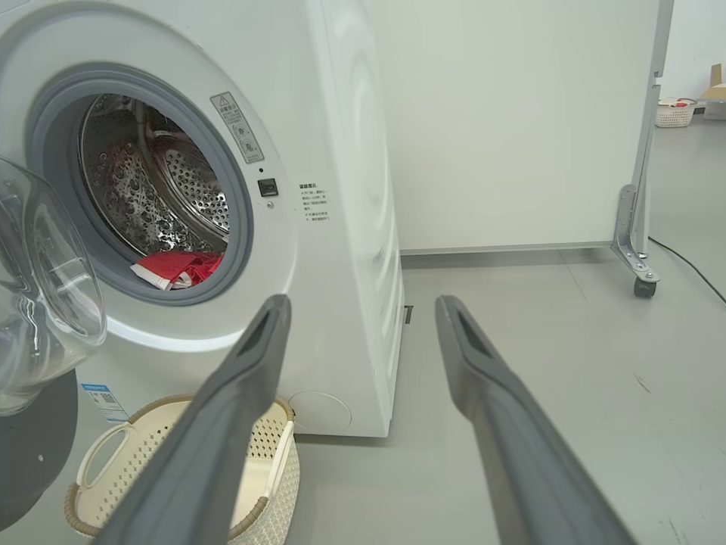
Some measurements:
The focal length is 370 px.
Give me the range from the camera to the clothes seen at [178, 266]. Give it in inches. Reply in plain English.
Maybe 20.6 in.
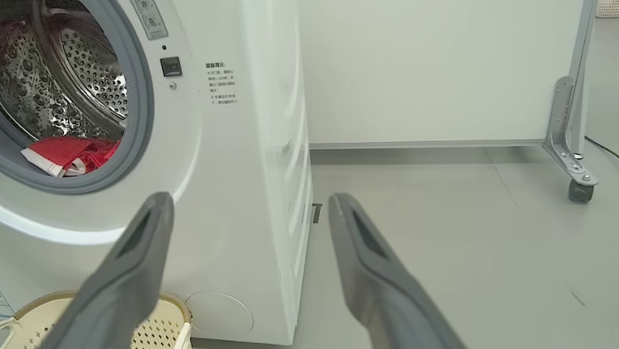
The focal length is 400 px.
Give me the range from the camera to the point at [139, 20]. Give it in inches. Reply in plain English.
Maybe 14.0 in.
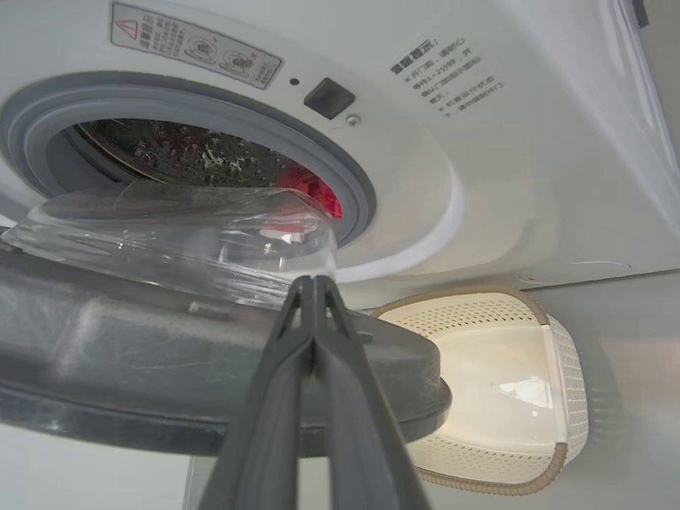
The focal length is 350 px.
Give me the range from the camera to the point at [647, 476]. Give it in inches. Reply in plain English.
Maybe 14.1 in.
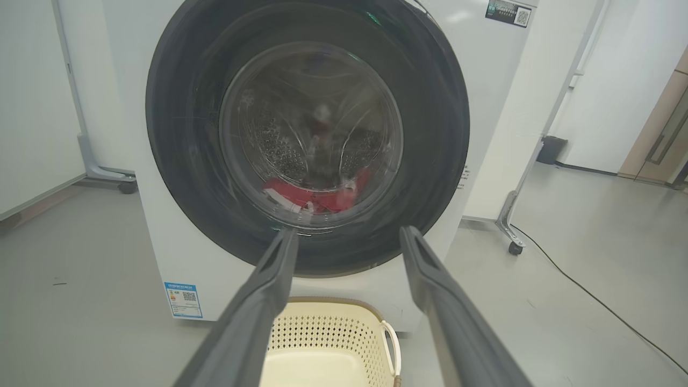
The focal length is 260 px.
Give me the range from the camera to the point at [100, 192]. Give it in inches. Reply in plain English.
Maybe 28.1 in.
